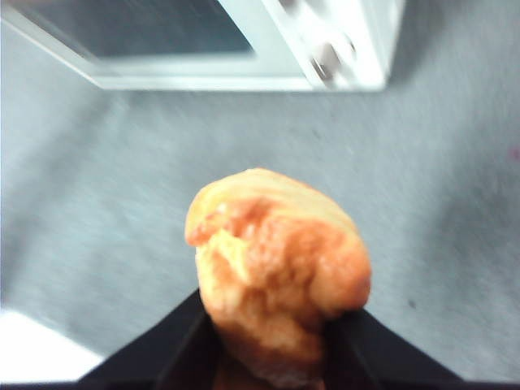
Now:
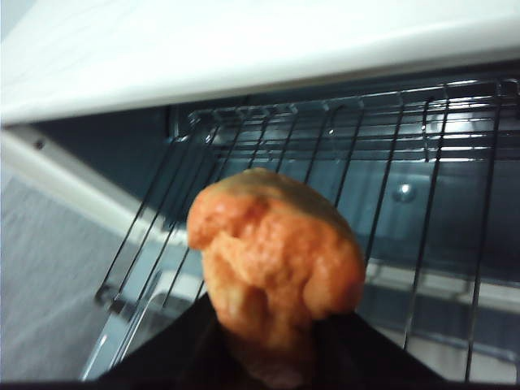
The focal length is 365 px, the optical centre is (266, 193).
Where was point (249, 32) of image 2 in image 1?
out of view
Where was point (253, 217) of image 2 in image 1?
moved
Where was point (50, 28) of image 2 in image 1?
out of view
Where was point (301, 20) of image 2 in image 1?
out of view
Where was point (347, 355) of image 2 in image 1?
on the gripper
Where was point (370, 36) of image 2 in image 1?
out of view
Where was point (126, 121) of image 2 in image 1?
out of view
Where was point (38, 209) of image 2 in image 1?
[2, 81]
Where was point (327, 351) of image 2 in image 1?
on the gripper
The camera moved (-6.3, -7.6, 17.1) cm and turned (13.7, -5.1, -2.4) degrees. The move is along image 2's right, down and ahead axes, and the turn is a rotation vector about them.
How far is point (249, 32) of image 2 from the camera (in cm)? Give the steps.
In image 1: out of view, so can't triangulate
Estimated depth: about 8.2 cm
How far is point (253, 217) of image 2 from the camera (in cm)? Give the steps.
In image 1: it moved, so can't triangulate
Estimated depth: about 8.3 cm
